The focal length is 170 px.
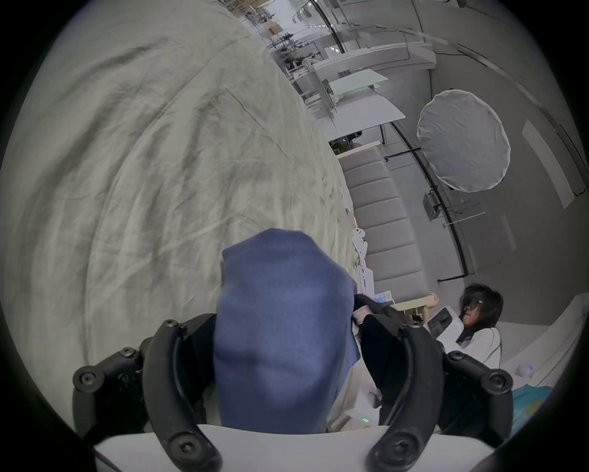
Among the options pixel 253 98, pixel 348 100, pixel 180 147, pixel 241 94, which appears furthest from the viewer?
pixel 348 100

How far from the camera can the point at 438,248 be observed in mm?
5179

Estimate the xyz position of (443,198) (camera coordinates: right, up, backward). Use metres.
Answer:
(5.694, 1.468, -5.007)

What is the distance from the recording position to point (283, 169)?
0.267 meters

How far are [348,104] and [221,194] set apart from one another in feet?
13.172

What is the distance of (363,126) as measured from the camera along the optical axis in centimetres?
236.7

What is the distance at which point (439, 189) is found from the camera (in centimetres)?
512.5

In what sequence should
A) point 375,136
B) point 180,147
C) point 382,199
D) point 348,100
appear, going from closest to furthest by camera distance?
point 180,147 → point 382,199 → point 348,100 → point 375,136

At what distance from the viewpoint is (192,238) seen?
103mm

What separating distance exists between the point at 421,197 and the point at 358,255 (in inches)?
288.14

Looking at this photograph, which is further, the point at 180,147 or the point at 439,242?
the point at 439,242

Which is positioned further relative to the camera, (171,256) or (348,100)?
(348,100)

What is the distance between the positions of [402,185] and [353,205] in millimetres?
7270

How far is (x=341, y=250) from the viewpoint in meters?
0.500

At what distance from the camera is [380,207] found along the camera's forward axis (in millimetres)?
1019

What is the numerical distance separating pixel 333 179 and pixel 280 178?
1.838 ft

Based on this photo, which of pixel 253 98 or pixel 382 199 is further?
pixel 382 199

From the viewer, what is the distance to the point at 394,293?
0.836 m

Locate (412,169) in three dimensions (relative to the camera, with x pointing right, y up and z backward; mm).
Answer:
(5340, 3049, -6400)

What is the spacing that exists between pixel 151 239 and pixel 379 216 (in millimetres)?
1119

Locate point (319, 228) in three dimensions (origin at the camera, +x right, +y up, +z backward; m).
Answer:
(0.050, 0.017, -0.358)

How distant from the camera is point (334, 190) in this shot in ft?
2.230

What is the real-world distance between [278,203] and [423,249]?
722.5 cm
